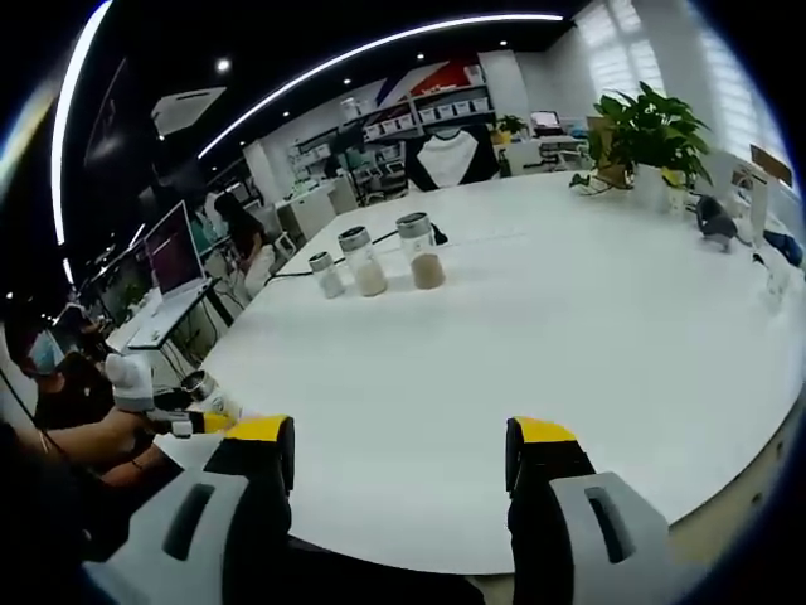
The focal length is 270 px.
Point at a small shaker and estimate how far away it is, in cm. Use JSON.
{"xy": [323, 267], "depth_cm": 50.0}
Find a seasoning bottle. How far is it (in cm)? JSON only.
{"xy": [357, 245], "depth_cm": 43.9}
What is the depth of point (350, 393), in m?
0.31
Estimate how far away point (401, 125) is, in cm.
412.5
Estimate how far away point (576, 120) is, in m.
2.22
